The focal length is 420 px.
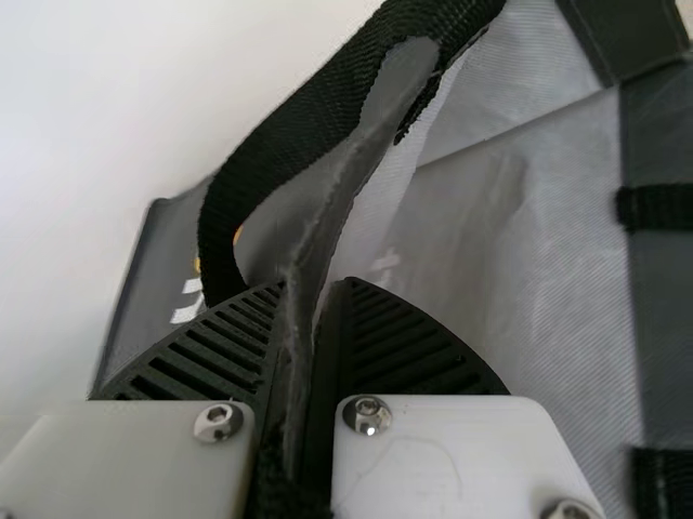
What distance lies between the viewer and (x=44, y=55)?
316mm

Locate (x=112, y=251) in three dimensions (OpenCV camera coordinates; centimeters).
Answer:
(-26.8, -0.2, 47.8)

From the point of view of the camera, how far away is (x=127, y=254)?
492mm

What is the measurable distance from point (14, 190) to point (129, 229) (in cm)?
11.0

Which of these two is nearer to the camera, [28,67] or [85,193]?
[28,67]

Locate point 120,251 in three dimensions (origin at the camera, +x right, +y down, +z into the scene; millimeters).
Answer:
(-260, -2, 483)

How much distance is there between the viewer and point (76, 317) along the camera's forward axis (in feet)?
1.751

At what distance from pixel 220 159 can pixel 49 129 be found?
5.92 inches

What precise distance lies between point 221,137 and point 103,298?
27.0cm

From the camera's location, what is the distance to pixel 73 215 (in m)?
0.425

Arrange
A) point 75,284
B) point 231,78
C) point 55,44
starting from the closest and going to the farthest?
point 55,44, point 231,78, point 75,284

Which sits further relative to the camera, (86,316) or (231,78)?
(86,316)

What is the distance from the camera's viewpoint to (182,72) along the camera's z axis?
1.200 ft

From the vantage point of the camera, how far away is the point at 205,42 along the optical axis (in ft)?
1.167

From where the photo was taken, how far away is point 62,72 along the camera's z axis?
329 millimetres

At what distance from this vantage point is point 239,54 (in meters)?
0.374

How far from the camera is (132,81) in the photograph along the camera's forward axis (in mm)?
355

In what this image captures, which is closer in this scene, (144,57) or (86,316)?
(144,57)

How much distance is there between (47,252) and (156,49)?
0.834 ft

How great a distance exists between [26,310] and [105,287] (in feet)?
0.289

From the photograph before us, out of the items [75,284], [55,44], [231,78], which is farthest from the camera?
[75,284]

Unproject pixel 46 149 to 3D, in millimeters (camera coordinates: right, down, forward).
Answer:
(-263, -90, 366)

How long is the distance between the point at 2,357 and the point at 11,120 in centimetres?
35.3
